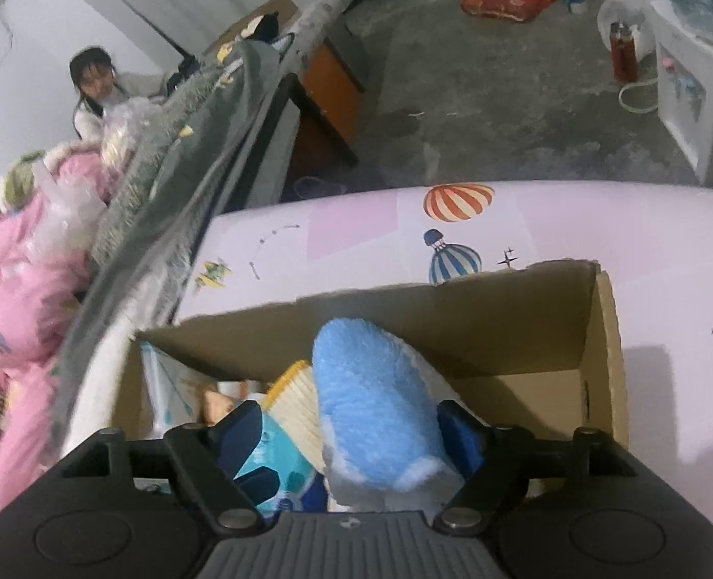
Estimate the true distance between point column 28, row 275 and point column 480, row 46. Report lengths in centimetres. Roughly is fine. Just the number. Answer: 154
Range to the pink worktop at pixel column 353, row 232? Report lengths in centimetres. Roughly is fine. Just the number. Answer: 33
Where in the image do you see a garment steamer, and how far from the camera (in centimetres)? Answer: Garment steamer not found.
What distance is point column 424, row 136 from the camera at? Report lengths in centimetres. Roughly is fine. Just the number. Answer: 108
